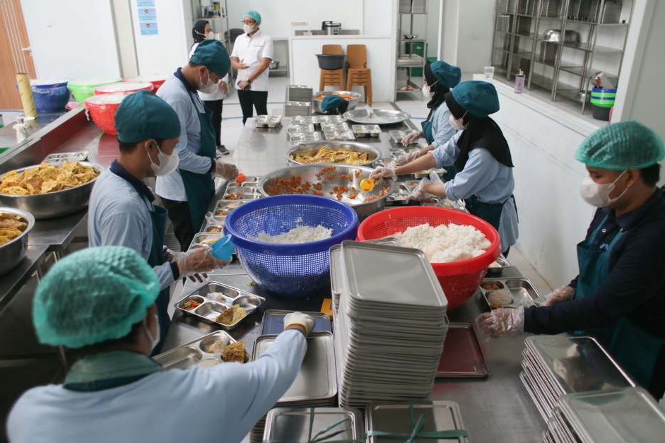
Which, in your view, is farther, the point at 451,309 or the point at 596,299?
the point at 451,309

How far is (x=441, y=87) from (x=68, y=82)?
13.8ft

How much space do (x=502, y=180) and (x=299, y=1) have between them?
11.2 metres

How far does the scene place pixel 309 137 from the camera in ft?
14.8

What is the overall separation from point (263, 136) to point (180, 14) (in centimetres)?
491

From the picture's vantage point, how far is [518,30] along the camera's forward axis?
24.3ft

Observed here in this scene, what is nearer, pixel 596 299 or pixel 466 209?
pixel 596 299

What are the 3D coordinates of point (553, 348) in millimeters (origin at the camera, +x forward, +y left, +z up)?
(1566, -772, -444)

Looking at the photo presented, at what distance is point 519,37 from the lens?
744 centimetres

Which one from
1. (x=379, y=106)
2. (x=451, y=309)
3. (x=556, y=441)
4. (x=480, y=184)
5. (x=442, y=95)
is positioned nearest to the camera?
(x=556, y=441)

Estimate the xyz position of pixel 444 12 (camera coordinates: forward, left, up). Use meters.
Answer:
(6.96, -1.75, 3.26)

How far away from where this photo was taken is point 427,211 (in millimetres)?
2326

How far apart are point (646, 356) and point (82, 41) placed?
902cm

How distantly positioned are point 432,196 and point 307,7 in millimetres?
10854

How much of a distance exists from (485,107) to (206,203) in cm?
211

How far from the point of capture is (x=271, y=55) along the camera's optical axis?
6.84 m

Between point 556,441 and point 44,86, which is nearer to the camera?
point 556,441

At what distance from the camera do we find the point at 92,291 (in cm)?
91

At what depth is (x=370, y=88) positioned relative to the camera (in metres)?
9.64

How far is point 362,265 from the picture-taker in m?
1.38

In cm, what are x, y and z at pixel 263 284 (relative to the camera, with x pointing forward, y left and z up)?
(207, 32, -29)

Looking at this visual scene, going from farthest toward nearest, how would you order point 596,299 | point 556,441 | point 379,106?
point 379,106, point 596,299, point 556,441

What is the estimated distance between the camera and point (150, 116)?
189 centimetres
